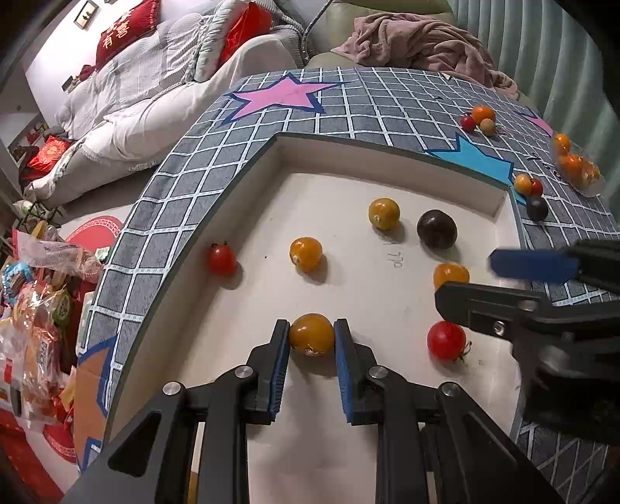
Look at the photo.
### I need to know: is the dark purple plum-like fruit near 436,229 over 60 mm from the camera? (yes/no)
Yes.

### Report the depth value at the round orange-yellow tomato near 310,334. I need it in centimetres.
10.9 cm.

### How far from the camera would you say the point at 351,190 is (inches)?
7.3 in.

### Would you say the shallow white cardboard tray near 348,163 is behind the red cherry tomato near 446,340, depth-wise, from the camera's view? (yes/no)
Yes.

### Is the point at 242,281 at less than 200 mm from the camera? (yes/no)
Yes.

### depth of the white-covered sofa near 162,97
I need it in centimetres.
76.5 cm.

